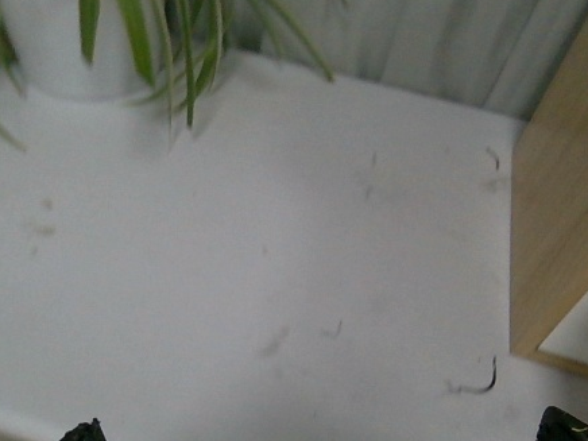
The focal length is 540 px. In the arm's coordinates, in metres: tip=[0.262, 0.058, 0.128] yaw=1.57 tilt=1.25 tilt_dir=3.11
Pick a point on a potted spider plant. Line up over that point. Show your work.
Potted spider plant: pixel (151, 2)
Spot straight below the gripper: below the picture
Offset right in the picture ~ -0.088 m
Offset up in the picture ~ 0.421 m
Picture right, in the arm's axes = (cos(yaw), sin(yaw)) = (cos(1.57), sin(1.57)) = (0.001, 1.000)
Picture up, in the arm's axes = (-sin(yaw), cos(yaw)) = (-1.000, 0.001)
Move = offset right * picture right + offset up * picture up = -0.088 * (0.001, 1.000) + 0.421 * (-1.000, 0.001) = (-0.421, -0.088) m
New position = tip + move = (0.262, 0.058) + (-0.421, -0.088) = (-0.159, -0.030) m
Distance to move = sqrt((-0.421)**2 + (-0.088)**2) = 0.430 m
Lined up already (within 0.02 m)? 0.430 >= 0.02, so no
